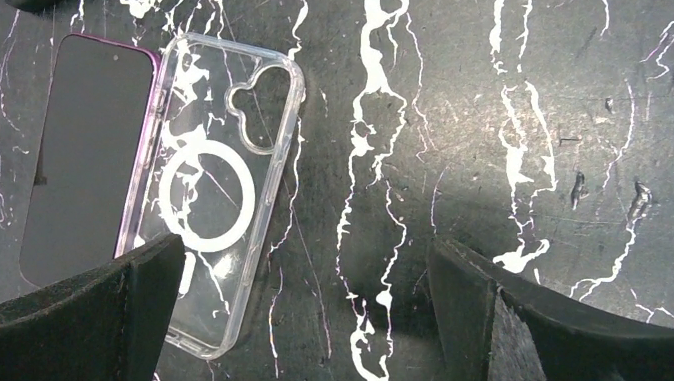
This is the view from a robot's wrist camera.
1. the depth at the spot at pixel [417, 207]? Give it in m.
0.188m
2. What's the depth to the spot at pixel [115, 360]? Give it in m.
0.099m
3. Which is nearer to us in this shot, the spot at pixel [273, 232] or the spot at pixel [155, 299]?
The spot at pixel [155, 299]
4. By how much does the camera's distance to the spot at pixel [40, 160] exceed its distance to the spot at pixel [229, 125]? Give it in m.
0.036m
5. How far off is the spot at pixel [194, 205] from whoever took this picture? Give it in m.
0.220m
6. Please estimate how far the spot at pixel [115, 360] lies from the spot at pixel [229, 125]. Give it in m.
0.136m
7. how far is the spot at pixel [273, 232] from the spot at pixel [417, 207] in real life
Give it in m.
0.069m
